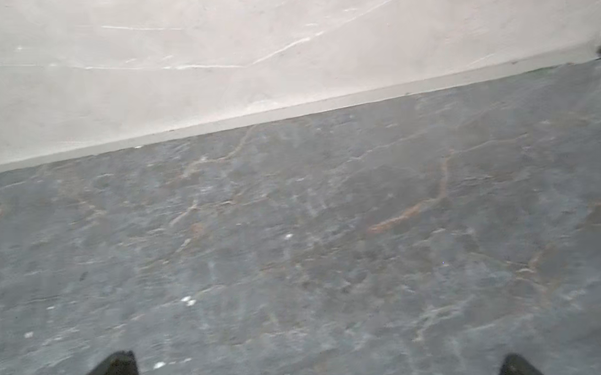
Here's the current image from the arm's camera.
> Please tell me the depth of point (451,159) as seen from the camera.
14.7 in
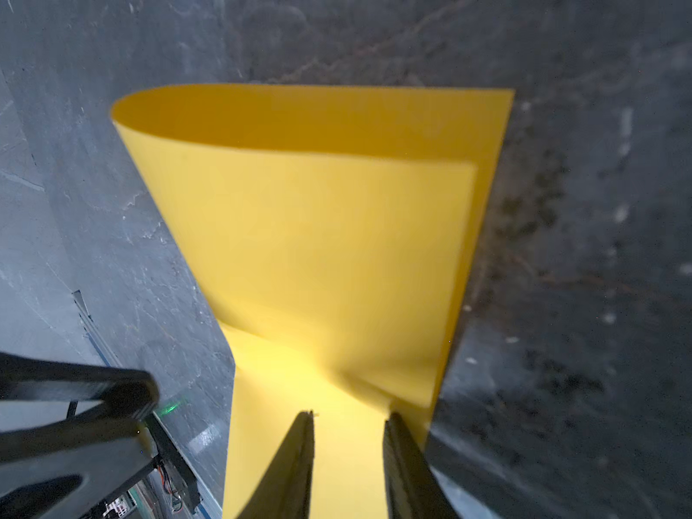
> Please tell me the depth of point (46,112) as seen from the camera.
10.3 in
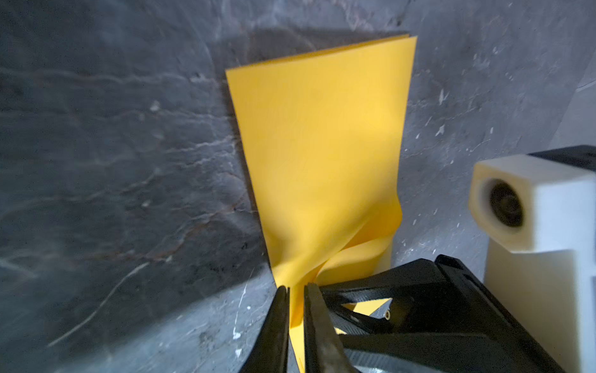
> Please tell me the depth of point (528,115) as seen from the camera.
10.7 in
